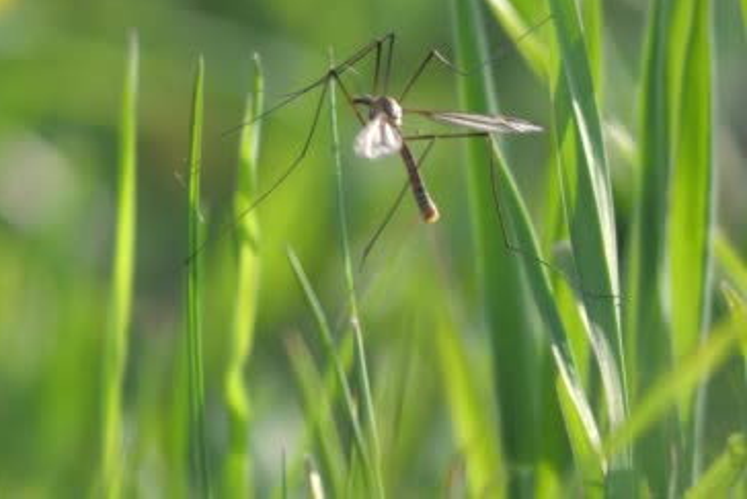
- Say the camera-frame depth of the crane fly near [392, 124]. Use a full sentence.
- The camera is separated from the crane fly near [392, 124] by 9.8 inches.
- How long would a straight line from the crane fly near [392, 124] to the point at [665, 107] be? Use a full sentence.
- The direct distance between the crane fly near [392, 124] and the point at [665, 107] works out to 1.4 inches.
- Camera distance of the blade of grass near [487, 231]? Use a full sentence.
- The blade of grass near [487, 231] appears at a camera distance of 10.1 inches.
